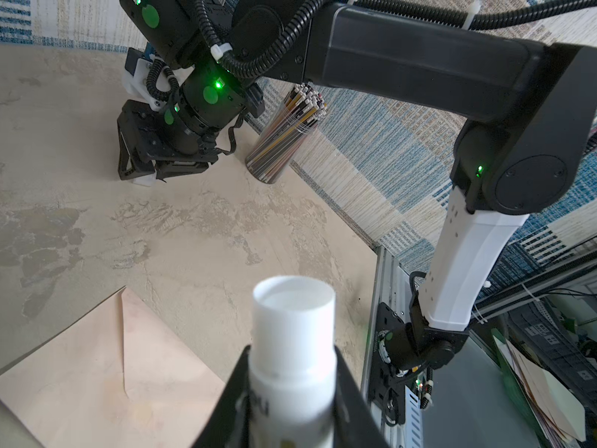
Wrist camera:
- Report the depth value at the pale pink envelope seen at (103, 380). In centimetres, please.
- Roughly 22.1 cm from the viewpoint.
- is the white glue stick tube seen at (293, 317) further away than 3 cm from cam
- Yep.
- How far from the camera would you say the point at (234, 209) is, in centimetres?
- I'd say 44.4 cm.
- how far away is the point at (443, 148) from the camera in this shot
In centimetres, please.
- That's 57.2 cm.
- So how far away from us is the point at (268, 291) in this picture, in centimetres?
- About 6.9 cm.
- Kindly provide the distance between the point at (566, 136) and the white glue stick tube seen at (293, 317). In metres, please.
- I get 0.264 m.
